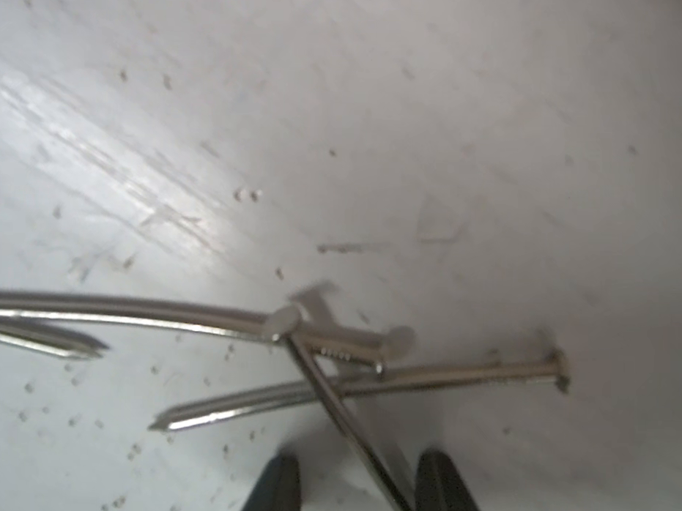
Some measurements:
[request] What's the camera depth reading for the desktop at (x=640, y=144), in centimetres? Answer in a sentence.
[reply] It's roughly 7.1 cm from the lens.
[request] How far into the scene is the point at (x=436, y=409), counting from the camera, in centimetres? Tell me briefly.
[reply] Roughly 9.2 cm.
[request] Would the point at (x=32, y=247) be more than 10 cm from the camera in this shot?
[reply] No.
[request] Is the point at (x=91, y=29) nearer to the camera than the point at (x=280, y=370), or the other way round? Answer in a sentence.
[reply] I'd say the point at (x=91, y=29).
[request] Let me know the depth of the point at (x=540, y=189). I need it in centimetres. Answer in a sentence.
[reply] The camera is 7.4 cm from the point at (x=540, y=189).
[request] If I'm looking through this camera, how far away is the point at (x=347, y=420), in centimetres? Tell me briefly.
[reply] 9.2 cm or so.
